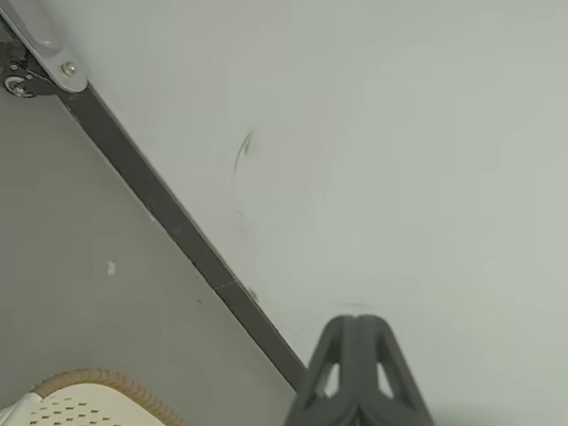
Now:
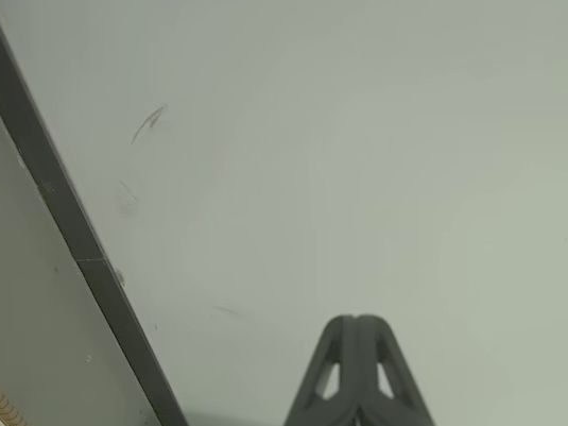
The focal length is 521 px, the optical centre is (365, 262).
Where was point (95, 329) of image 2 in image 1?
[244, 347]
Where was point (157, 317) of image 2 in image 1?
[294, 325]
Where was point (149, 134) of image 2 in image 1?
[246, 161]
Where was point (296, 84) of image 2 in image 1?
[364, 75]
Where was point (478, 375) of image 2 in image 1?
out of view
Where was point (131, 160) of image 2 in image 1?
[237, 189]
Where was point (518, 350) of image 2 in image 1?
out of view
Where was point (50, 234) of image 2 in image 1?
[187, 271]
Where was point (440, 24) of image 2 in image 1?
out of view
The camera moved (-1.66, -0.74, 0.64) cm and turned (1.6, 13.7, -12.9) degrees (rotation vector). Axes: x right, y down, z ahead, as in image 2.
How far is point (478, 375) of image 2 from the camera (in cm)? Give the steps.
Match in image 1: out of view, so can't triangulate
Estimated depth ≈ 71.7 cm
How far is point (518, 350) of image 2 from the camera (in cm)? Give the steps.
Match in image 1: out of view, so can't triangulate
Estimated depth ≈ 68.6 cm
